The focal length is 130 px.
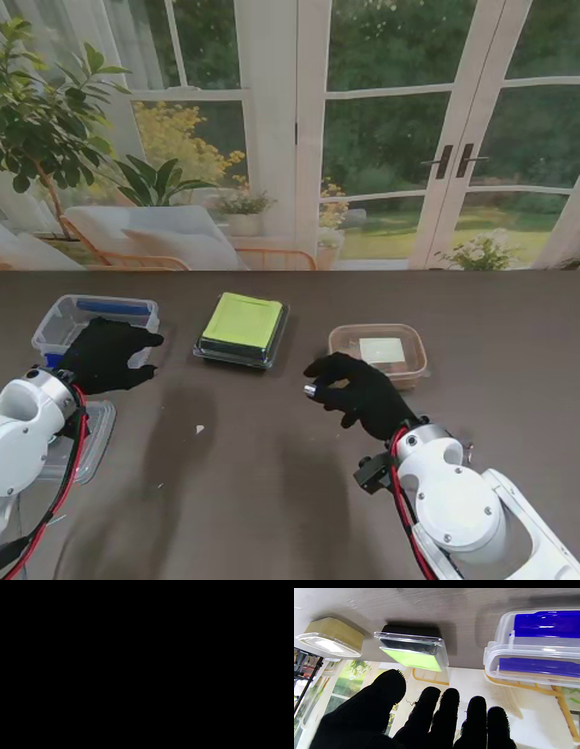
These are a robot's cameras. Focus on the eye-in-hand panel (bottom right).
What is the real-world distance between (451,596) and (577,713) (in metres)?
0.420

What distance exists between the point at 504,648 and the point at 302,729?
3.372 feet

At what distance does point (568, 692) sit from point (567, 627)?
1.011ft

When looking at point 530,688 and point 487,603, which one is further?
point 530,688

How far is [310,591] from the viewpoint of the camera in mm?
247

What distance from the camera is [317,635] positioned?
1.015 ft

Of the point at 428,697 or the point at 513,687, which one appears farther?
the point at 513,687

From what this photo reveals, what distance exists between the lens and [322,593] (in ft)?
0.808

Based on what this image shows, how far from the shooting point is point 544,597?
166mm

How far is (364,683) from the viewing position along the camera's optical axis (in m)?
0.651

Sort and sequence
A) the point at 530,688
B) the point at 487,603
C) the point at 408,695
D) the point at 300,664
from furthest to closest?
the point at 300,664 > the point at 408,695 > the point at 530,688 > the point at 487,603

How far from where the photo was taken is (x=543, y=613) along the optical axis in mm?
164

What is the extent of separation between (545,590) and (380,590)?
221mm

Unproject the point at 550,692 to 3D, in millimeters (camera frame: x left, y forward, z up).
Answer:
(-309, 374, -66)

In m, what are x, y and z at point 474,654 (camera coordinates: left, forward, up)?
(-0.101, 0.369, 0.037)

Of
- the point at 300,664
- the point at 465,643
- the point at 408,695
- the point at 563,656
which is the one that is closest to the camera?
the point at 563,656

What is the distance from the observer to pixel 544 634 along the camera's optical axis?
0.165m

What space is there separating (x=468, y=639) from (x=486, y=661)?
0.326 ft

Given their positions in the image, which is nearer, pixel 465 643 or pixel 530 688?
pixel 465 643

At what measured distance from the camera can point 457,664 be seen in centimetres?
46.7

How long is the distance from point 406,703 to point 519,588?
0.452m

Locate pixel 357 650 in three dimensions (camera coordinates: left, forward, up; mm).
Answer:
(222, 370, 50)

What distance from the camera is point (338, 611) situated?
0.985 feet
